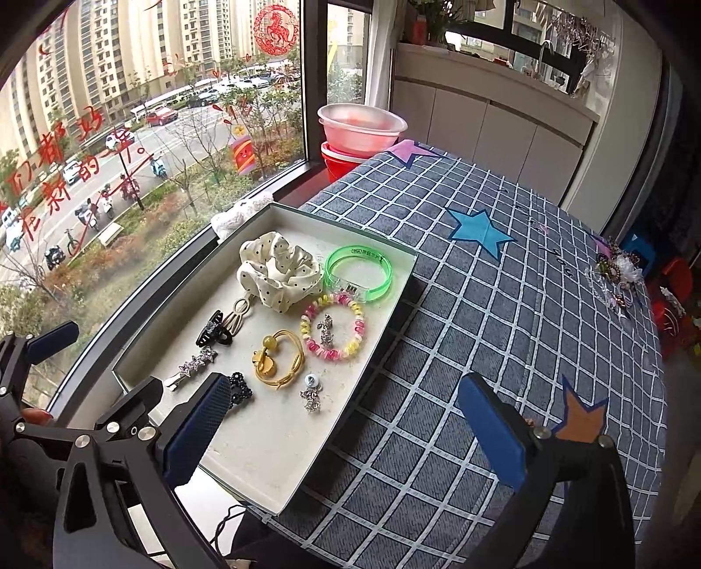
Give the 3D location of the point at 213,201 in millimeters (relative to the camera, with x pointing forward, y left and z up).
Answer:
(923, 509, 386)

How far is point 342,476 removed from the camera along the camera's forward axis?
18.9cm

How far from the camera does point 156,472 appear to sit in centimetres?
4.8

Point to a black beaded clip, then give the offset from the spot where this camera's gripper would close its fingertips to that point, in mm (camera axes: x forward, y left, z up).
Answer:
[239, 388], offset (91, 94, -43)

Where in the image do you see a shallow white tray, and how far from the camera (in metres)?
(281, 473), 0.186 metres

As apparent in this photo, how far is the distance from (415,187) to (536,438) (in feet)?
1.559

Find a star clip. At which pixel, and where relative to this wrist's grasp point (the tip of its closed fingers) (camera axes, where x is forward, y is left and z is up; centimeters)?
[193,368], offset (9.9, 14.7, -3.1)

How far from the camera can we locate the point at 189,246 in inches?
35.05

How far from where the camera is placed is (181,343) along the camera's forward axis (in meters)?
0.251

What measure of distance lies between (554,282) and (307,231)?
38.6 centimetres

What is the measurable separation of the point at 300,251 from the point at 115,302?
0.851m

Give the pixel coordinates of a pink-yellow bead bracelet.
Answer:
[333, 328]

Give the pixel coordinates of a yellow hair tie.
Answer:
(276,359)

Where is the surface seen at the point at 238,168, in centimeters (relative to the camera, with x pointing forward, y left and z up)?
(94.9, 42.6, 53.2)

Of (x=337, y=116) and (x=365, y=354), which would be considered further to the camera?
(x=337, y=116)

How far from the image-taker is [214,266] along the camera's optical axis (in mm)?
295

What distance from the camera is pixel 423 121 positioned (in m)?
1.269

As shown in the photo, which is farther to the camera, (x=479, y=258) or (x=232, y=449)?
(x=479, y=258)

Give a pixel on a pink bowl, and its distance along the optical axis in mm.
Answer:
(362, 131), 926 mm

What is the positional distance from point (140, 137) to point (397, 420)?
0.934 meters

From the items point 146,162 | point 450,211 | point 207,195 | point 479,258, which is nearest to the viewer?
point 479,258

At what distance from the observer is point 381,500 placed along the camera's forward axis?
6.94 inches

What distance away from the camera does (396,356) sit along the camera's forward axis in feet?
0.852
